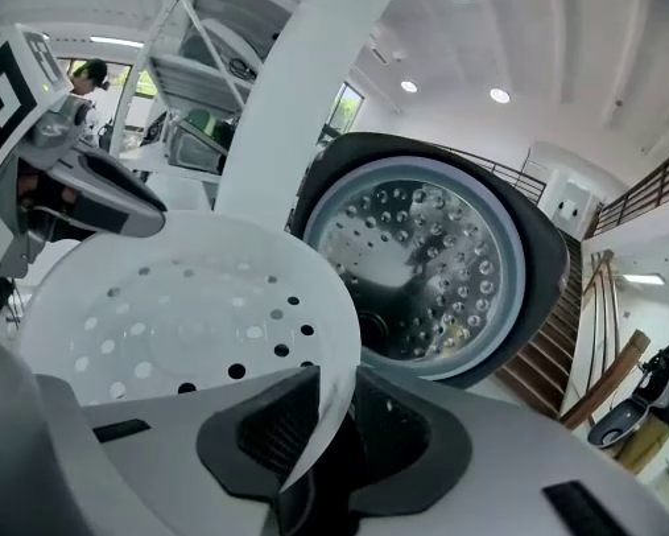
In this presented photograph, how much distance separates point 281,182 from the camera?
69.9 cm

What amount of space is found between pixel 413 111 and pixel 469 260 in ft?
24.077

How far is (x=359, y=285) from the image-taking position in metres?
0.213

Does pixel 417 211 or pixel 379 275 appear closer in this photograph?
pixel 417 211

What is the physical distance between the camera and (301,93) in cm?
54.3

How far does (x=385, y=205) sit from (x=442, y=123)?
6.800 metres

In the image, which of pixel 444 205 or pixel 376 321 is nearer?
pixel 444 205

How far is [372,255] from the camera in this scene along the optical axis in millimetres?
197

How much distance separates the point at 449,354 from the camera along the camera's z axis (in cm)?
17.4

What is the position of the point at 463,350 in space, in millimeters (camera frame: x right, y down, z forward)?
(126, 81, 165)

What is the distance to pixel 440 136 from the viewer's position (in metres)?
4.776

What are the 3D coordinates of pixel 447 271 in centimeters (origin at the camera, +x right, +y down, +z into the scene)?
(10.1, 0.3, 16.2)

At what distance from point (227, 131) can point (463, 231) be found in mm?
974

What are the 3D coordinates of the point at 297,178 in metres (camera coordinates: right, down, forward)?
(-0.144, -0.347, 0.729)

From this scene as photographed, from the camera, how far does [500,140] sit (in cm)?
368.0

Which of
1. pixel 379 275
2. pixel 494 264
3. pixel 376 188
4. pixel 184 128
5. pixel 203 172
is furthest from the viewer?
pixel 203 172

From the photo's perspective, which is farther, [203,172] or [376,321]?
[203,172]

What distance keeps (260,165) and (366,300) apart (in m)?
0.631

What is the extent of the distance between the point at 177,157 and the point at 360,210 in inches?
34.40

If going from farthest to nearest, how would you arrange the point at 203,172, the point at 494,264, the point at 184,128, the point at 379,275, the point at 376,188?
the point at 203,172 → the point at 184,128 → the point at 379,275 → the point at 376,188 → the point at 494,264

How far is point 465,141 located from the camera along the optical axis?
171.17 inches

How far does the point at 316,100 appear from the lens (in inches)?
22.98

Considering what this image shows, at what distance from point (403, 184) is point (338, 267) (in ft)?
0.358
